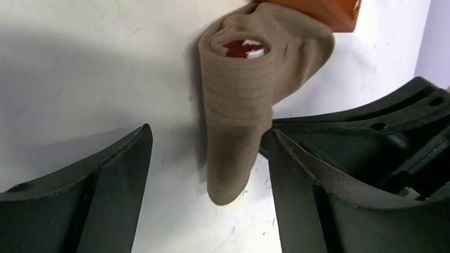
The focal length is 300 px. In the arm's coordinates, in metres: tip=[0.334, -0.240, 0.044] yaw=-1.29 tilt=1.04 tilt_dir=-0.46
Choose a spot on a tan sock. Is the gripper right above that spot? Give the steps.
Tan sock: pixel (238, 112)
Where the gripper would land: (166, 121)
Gap right in the picture ≈ 0.024 m
Gap up in the picture ≈ 0.007 m
Picture right, in the arm's axes = (cos(yaw), sin(yaw)) = (cos(-1.29), sin(-1.29)) = (0.277, -0.961)
Picture up, in the arm's axes = (-sin(yaw), cos(yaw)) = (0.961, 0.277)
Move = gap right × picture right + gap up × picture up = 0.024 × (0.277, -0.961) + 0.007 × (0.961, 0.277) = (0.013, -0.021) m
Target = tip + move = (0.334, -0.240) + (0.013, -0.021) = (0.347, -0.261) m
Length of the move = √(0.013² + (-0.021)²) = 0.025 m
Lined up (within 0.02 m)? 0.025 ≥ 0.02, so no
